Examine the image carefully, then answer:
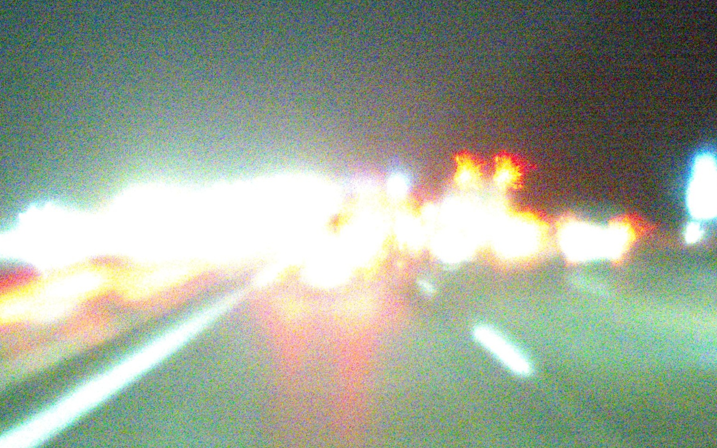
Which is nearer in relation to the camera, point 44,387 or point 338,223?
point 44,387

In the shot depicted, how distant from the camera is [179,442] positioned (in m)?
10.9

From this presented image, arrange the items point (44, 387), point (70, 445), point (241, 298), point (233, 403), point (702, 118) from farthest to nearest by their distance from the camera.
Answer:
point (702, 118)
point (241, 298)
point (44, 387)
point (233, 403)
point (70, 445)

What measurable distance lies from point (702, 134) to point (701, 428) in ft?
180

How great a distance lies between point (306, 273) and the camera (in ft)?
97.2

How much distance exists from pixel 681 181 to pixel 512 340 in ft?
154

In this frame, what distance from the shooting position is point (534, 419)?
39.3 ft

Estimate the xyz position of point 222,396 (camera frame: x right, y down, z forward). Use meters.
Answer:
(-1.20, 1.51, 14.03)

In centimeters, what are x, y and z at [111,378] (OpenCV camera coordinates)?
(-231, 144, 1494)

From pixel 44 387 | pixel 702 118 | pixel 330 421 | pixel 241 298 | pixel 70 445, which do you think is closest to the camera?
pixel 70 445

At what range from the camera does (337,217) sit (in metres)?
29.6

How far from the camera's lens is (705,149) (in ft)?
214

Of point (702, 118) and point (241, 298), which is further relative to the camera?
point (702, 118)

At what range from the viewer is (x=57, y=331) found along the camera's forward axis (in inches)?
1161

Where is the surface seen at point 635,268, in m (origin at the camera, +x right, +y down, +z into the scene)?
(8.12, 1.28, 46.68)

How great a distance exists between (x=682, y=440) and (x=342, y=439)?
234 centimetres

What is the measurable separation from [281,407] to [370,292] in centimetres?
1639

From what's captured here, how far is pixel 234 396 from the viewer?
14115 millimetres

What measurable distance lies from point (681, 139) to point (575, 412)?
178ft

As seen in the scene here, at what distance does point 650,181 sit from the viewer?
2588 inches

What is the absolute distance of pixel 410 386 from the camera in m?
14.1

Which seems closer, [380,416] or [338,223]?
[380,416]

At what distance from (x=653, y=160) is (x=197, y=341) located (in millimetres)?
48248
